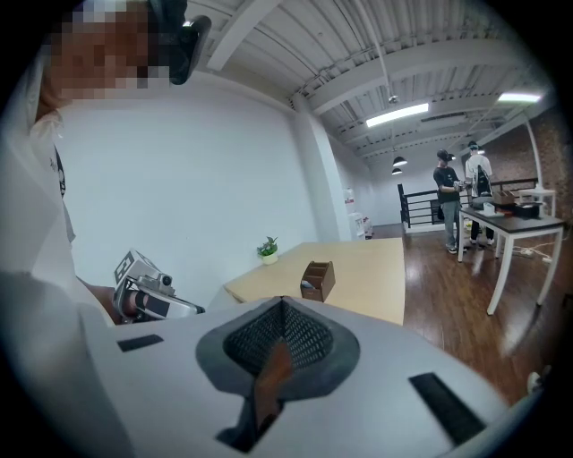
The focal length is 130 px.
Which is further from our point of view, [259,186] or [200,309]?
[259,186]

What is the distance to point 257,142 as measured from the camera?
47.13 inches

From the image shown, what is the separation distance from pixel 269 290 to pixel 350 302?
0.421 m

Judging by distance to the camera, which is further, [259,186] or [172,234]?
[259,186]

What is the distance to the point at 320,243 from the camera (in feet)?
4.361

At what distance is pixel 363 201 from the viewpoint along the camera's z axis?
3.785 m

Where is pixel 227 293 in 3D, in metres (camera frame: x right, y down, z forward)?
(-0.425, 0.468, 0.891)

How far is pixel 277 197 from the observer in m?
1.336

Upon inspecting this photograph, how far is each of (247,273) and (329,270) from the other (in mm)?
680

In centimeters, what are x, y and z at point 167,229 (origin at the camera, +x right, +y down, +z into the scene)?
(-70.7, -0.3, 65.9)

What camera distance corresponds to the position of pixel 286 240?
1376 millimetres

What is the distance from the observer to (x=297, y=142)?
1.694 m

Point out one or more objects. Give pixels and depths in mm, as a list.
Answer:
- light wooden table (358, 278): 576 mm

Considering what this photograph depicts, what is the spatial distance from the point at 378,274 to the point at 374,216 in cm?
528.8

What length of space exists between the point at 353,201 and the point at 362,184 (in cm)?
241.2

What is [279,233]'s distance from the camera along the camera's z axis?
131.6 centimetres

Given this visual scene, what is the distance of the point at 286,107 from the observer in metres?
1.429
